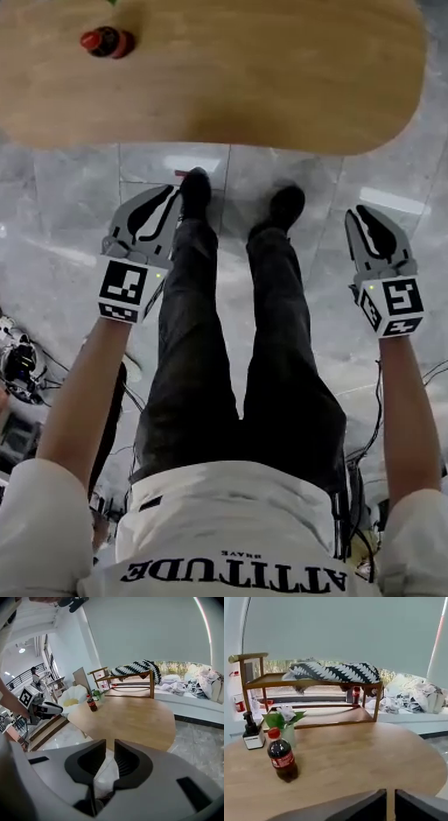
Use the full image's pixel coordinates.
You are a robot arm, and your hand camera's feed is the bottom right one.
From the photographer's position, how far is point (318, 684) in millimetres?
587

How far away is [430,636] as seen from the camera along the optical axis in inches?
37.35

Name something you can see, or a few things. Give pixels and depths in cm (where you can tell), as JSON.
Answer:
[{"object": "small dark bottle", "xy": [253, 731]}, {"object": "wooden chair", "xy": [262, 656]}, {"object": "black-and-white striped blanket", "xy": [333, 671], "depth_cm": 55.1}]

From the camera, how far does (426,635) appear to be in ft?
3.111

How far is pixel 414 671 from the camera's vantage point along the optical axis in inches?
42.82

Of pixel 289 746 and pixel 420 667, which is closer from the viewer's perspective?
pixel 289 746

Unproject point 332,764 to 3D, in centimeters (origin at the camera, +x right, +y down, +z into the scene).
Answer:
(-2.1, 18.6, 40.9)

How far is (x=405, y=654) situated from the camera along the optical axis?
1.022m

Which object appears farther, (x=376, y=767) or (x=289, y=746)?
(x=376, y=767)

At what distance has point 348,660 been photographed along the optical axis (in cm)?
103.0

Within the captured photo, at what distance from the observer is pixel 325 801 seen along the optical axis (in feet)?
0.924

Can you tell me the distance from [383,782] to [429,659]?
1369 millimetres

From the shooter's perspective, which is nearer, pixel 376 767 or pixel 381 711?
pixel 376 767

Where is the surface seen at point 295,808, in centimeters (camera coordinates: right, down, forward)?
(-12.9, 23.8, 27.0)

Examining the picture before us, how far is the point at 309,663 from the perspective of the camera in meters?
0.592

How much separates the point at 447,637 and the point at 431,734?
126.9 cm

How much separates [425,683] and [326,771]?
1295mm

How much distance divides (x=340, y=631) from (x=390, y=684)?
92.2 centimetres
